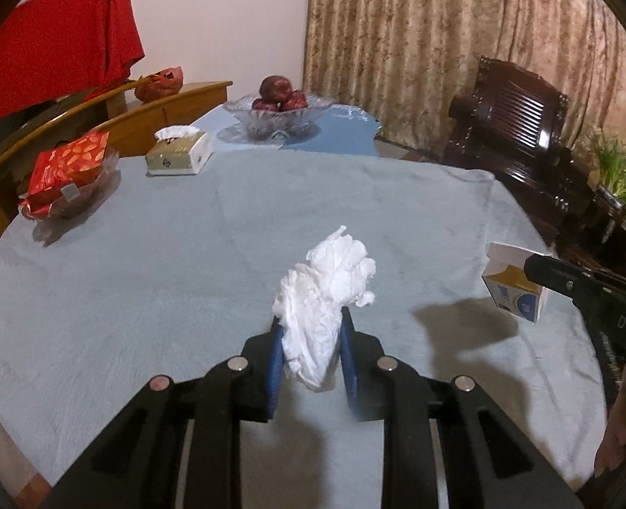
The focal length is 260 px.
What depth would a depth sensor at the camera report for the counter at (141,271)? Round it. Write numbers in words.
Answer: Twenty-seven centimetres
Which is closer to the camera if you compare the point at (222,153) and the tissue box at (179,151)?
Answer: The tissue box at (179,151)
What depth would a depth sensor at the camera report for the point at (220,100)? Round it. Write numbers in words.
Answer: One hundred sixteen centimetres
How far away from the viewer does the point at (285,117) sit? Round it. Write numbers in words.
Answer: Fifty centimetres
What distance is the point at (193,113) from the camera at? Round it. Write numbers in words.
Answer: One hundred eight centimetres
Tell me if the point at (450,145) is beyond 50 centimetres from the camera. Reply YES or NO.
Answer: YES
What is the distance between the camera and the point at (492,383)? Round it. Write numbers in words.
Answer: Eighteen centimetres
